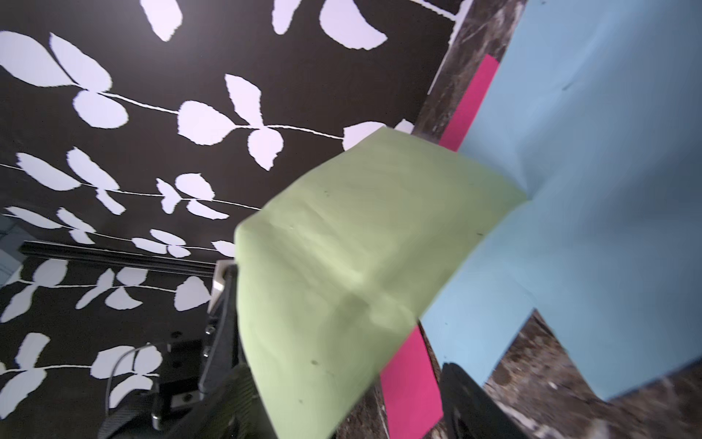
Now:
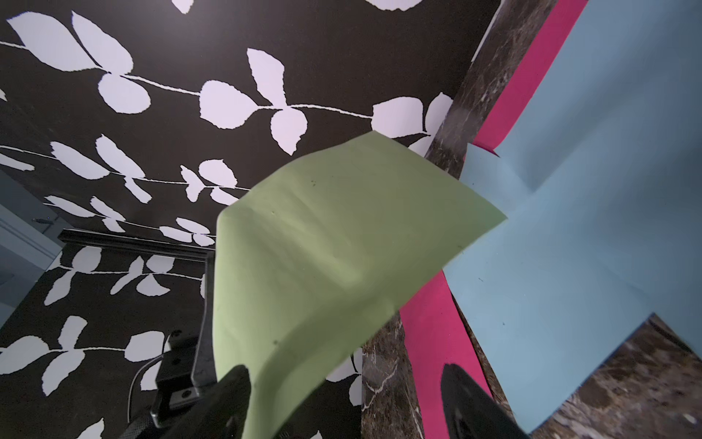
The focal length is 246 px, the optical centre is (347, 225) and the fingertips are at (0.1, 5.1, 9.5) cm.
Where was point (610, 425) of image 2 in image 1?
[511, 397]
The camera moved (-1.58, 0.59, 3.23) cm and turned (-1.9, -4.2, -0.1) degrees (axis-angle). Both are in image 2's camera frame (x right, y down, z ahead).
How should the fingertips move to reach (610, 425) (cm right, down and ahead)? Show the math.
Match in image 1: (511, 397)
Lens distortion: small
With the camera's turn undone = (511, 397) rotated by (1.9, 4.2, 0.1) degrees = (534, 394)
Parallax in x = 534 − 610 = -76 px
Pixels from centre = 534 − 347 = 187 px
Depth = (focal length × move right − pixels from centre × move ahead) ÷ parallax = (246 × (-1.58) − 187 × 3.23) ÷ (-76) = (-388.68 − 604.01) ÷ (-76) = -992.69 ÷ (-76) = 13.1 cm
Right of the camera ≈ 14.1 cm
Down from the camera ≈ 9.9 cm
Offset = (right, down, depth) − fingertips = (14.1, 9.9, 13.1) − (0.1, 5.1, 9.5) = (14.0, 4.8, 3.6) cm
Between the fingers? no
